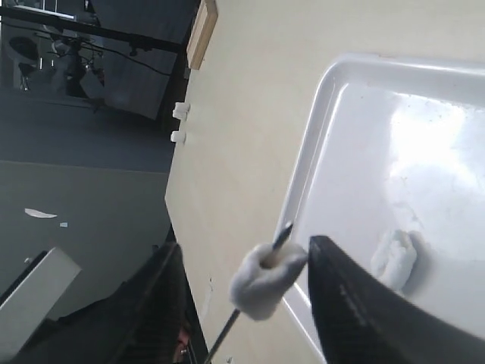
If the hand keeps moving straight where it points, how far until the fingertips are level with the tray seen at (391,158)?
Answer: 10.3 cm
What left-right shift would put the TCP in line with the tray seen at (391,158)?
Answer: 8.6 cm to the right
